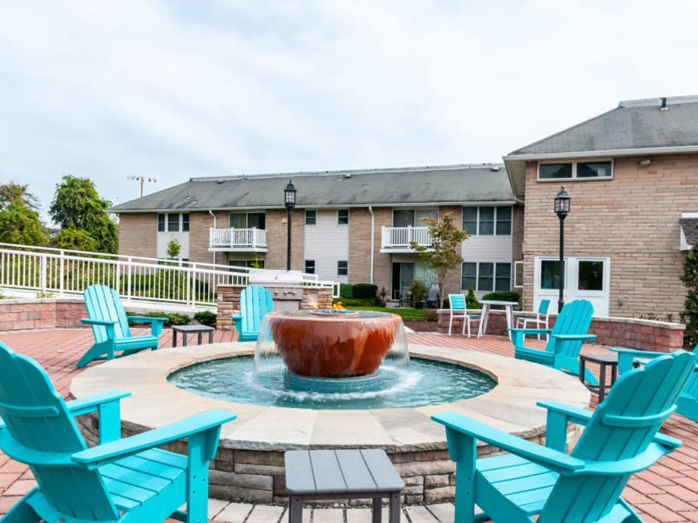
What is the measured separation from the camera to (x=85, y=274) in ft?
39.4

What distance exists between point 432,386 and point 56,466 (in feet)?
13.3

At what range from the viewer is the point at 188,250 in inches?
1049

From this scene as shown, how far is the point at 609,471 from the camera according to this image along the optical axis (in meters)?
1.89

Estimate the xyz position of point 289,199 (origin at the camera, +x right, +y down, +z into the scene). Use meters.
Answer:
(-1.63, -1.68, 12.24)

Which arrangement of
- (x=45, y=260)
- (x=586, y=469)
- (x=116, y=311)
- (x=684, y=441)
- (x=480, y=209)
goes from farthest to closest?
(x=480, y=209) > (x=45, y=260) > (x=116, y=311) > (x=684, y=441) > (x=586, y=469)

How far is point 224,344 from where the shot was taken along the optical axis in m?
6.91

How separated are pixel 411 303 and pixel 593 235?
10.0m

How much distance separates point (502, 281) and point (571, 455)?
21.8 metres

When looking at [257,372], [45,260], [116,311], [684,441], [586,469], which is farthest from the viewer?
[45,260]

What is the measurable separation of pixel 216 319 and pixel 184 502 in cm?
963

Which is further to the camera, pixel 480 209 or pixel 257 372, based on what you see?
pixel 480 209

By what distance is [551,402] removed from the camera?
111 inches

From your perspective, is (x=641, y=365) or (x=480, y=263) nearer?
(x=641, y=365)

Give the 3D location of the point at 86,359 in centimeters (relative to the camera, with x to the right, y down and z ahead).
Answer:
(-382, 143, 649)

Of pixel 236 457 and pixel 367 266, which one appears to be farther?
pixel 367 266

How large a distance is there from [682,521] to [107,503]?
3197 millimetres

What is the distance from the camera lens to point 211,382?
16.7 feet

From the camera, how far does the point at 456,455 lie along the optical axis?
2.52 meters

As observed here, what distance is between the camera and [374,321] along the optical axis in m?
4.87

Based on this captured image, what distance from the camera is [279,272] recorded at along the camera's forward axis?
38.7 ft

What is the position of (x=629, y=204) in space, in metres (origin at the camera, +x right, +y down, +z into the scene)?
(8.63, -1.77, 14.17)

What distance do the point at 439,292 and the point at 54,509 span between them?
2129 cm
